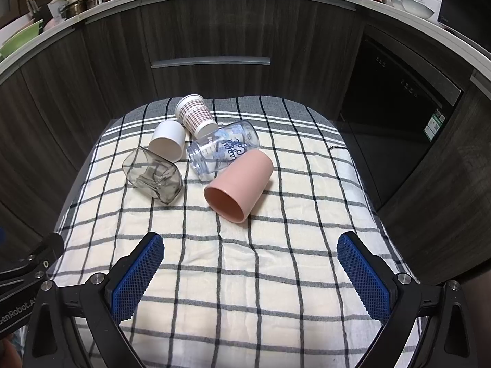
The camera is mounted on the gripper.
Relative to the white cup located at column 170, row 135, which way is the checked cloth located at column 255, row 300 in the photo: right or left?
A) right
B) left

A)

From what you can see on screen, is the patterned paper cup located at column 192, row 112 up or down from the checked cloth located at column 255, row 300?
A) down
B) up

B)

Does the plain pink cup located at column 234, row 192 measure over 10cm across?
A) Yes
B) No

B)

